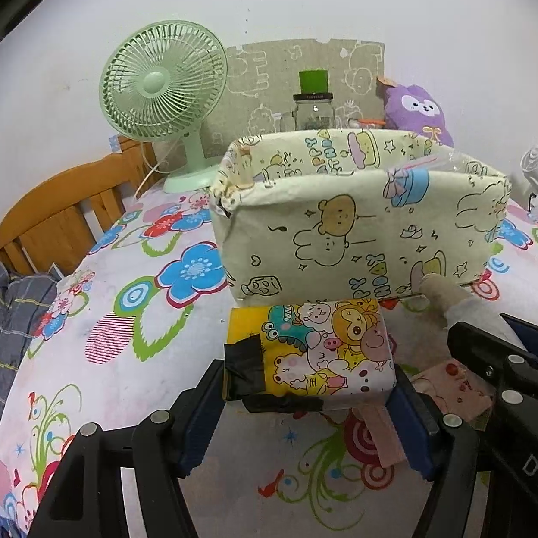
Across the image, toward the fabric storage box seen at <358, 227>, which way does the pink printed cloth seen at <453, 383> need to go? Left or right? left
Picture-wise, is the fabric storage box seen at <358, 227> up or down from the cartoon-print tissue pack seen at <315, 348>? up
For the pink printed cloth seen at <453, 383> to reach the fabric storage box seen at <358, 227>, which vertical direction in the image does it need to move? up
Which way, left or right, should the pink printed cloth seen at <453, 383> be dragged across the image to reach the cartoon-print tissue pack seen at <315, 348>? left
